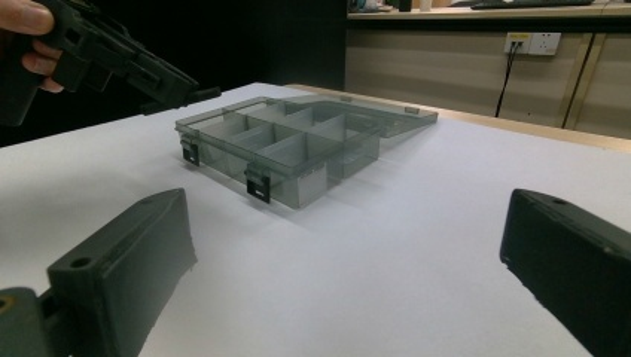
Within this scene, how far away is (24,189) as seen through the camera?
335 millimetres

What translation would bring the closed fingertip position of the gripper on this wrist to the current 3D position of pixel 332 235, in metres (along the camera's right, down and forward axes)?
(0.004, 0.036, 0.128)

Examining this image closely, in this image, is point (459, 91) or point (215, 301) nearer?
point (215, 301)

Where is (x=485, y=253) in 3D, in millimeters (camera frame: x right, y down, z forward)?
(113, 50, 213)

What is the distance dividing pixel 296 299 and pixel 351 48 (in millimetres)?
1722

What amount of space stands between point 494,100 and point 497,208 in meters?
1.344

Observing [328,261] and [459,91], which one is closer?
[328,261]

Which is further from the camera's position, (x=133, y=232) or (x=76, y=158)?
(x=76, y=158)

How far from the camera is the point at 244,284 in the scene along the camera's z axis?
20.4 cm

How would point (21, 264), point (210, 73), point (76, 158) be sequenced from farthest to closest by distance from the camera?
point (210, 73) → point (76, 158) → point (21, 264)

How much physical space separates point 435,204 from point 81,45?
0.916 ft

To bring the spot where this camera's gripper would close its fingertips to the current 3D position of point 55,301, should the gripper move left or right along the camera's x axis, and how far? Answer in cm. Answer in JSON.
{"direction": "left", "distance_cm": 5.3}

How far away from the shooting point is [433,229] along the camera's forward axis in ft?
0.781

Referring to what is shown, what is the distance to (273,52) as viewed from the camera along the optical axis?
43.24 inches

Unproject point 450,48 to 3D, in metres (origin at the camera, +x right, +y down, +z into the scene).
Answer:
(0.593, -0.570, 1.414)

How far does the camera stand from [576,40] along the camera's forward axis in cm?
114.7

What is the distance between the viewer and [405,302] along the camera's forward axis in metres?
0.184

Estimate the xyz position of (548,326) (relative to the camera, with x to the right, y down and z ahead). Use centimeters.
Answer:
(12.0, 7.7, 16.5)

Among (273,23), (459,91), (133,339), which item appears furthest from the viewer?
(459,91)

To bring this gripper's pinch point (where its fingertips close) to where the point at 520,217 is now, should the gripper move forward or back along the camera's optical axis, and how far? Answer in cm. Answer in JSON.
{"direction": "back", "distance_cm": 3.2}

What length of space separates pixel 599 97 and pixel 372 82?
0.941 m

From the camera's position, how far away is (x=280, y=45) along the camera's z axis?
1.118 metres

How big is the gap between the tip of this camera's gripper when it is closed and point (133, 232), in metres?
0.066

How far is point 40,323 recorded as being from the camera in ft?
0.158

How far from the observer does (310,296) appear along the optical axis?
0.192 m

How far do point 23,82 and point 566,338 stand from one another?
1.243 feet

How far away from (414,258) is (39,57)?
0.967ft
